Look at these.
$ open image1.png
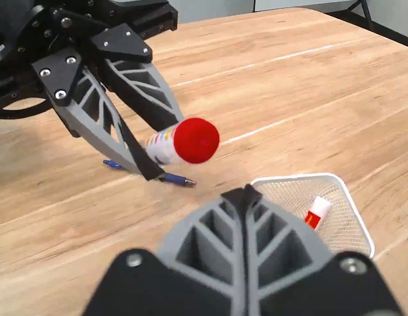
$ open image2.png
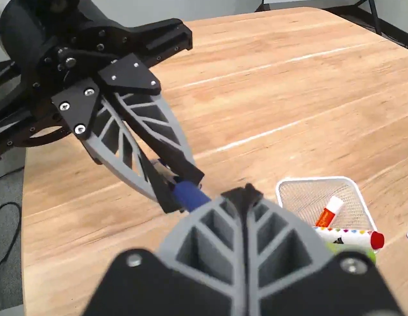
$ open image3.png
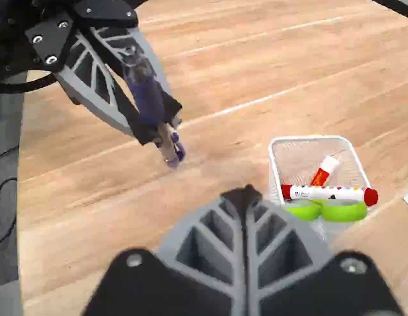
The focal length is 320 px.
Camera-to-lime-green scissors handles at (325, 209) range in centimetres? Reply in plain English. The depth at the lime-green scissors handles at (325, 209) is 21.8 centimeters.
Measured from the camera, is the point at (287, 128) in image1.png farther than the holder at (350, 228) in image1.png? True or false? True
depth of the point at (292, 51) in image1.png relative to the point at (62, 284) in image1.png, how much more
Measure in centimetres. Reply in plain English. The additional distance from the camera to the point at (292, 51) in image1.png, beyond the point at (62, 284) in image1.png, is 39.7 centimeters.
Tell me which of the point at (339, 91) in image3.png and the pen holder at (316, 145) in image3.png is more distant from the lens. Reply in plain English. Of the point at (339, 91) in image3.png and the pen holder at (316, 145) in image3.png, the one farther from the camera is the point at (339, 91) in image3.png.
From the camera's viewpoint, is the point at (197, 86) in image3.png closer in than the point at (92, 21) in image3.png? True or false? False
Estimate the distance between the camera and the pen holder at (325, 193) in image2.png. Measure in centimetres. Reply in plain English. From the lens, the pen holder at (325, 193) in image2.png is about 36.3 centimeters away.
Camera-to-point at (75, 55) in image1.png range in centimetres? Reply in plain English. Along the camera's viewing axis, the point at (75, 55) in image1.png is 17.2 centimeters out.
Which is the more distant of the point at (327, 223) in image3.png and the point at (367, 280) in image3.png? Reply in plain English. Of the point at (327, 223) in image3.png and the point at (367, 280) in image3.png, the more distant from the viewpoint is the point at (327, 223) in image3.png.
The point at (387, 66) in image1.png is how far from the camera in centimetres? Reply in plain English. Seen from the camera, the point at (387, 66) in image1.png lies at a depth of 69.7 centimeters.
